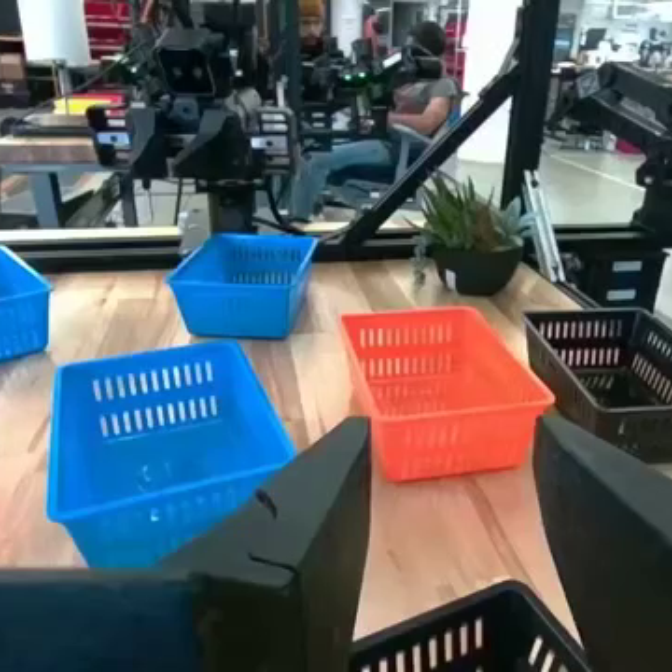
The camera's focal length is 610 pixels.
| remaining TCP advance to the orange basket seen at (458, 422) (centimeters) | 22.7 |
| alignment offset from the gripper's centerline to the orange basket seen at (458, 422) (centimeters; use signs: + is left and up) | (-2.0, -11.3) |
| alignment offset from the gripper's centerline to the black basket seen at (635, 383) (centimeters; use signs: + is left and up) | (-18.4, -15.3) |
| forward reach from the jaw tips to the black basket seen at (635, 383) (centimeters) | 37.5 |
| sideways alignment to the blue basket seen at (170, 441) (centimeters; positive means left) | 17.3 |
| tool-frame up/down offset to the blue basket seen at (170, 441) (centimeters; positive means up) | -15.0 |
